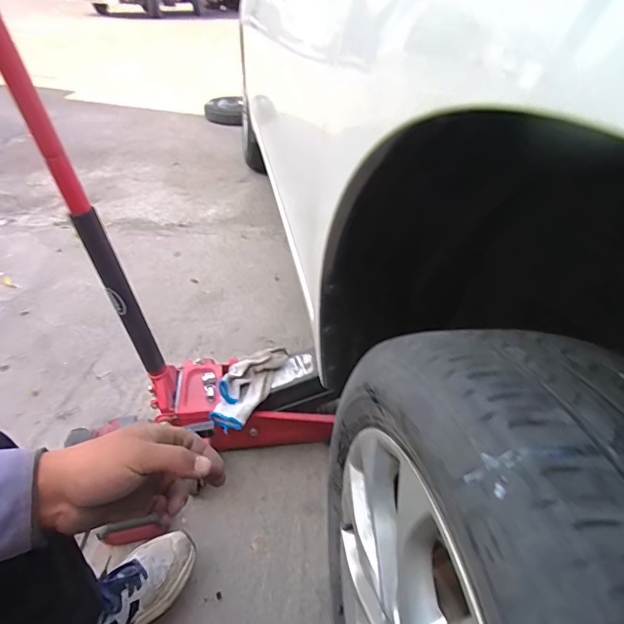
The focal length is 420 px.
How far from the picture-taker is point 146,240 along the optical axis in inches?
73.40

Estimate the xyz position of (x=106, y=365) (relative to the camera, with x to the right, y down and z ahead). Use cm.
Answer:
(-58.2, 15.3, 120.1)

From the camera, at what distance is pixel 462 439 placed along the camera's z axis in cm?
27.1

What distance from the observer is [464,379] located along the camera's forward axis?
301 mm

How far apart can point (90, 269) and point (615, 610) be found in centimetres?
174.4

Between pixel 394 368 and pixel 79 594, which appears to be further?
pixel 79 594

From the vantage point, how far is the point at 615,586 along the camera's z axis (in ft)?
0.61

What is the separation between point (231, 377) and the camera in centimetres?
92.8

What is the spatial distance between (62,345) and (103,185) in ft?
4.91

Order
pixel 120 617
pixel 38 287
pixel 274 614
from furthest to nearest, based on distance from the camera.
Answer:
1. pixel 38 287
2. pixel 274 614
3. pixel 120 617

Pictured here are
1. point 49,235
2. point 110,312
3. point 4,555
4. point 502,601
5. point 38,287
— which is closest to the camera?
point 502,601

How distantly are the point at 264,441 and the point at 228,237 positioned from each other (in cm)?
115.6

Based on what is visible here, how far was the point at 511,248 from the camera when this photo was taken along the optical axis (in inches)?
22.16

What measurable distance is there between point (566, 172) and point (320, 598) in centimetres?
76.3

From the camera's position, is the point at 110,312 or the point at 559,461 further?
the point at 110,312

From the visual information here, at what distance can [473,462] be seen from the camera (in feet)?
0.84

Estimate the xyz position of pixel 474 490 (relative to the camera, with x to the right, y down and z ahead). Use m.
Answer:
(0.095, 0.105, 0.248)

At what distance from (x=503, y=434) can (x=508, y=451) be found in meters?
0.01

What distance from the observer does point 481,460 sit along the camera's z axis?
0.824ft

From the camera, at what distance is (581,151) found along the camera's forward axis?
0.46m

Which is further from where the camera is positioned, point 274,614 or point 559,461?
point 274,614

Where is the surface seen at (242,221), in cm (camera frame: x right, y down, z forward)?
(-34.3, -44.6, 209.2)

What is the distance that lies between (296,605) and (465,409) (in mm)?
651
